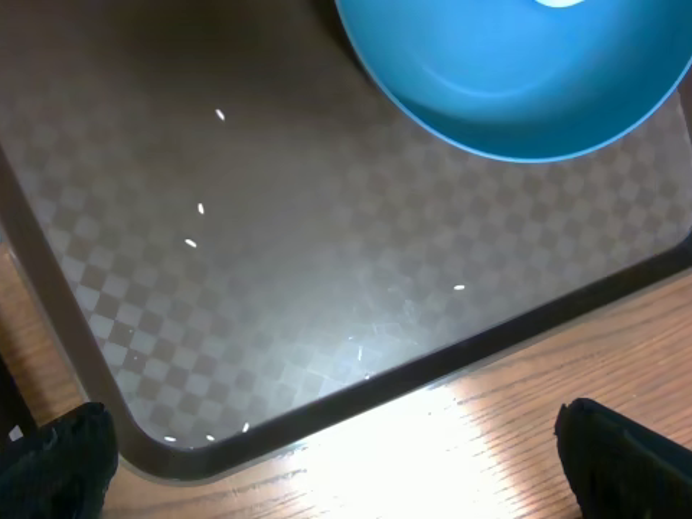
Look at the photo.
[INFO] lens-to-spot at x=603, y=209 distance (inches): 12
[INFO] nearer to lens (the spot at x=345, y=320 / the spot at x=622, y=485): spot at x=622, y=485
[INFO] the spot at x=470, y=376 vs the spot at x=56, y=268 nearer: spot at x=56, y=268
